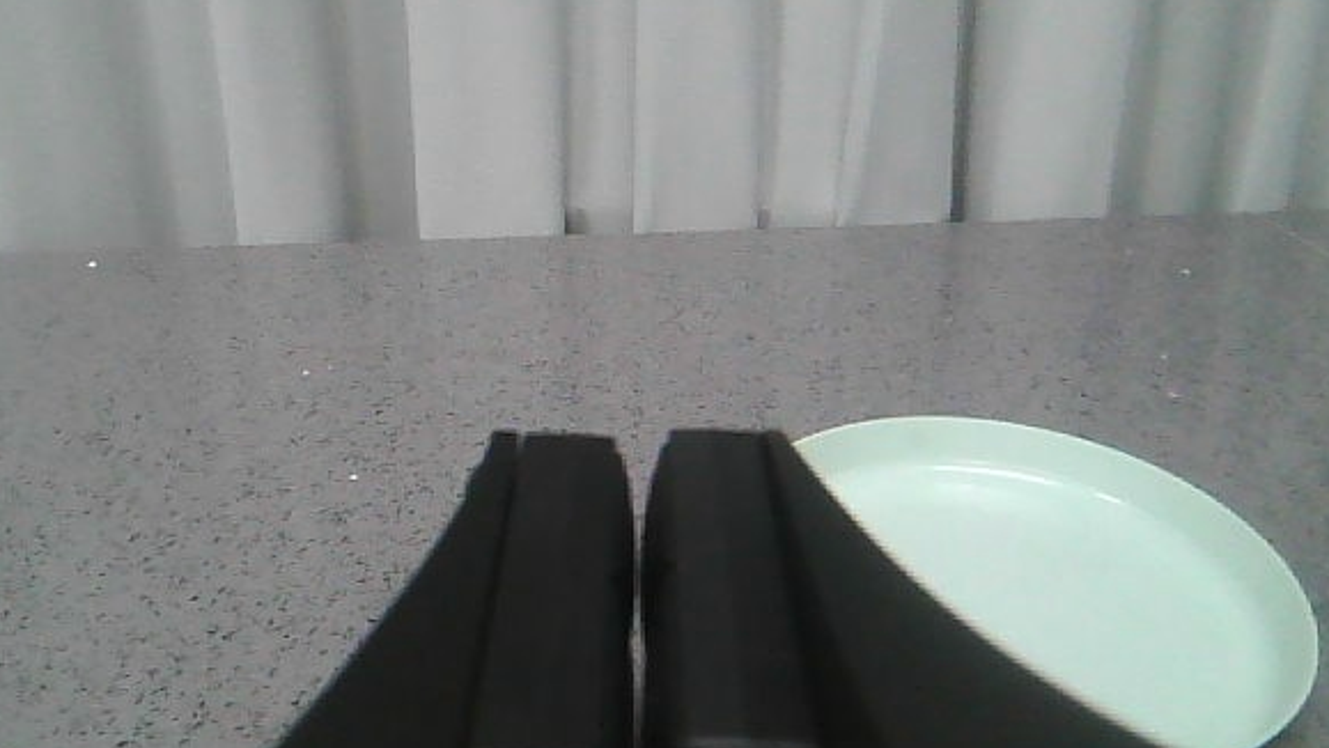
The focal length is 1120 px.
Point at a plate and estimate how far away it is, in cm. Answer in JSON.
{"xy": [1102, 570], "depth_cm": 39.7}
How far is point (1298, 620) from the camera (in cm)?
34.8
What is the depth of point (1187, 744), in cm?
32.3
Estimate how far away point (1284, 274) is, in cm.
68.3
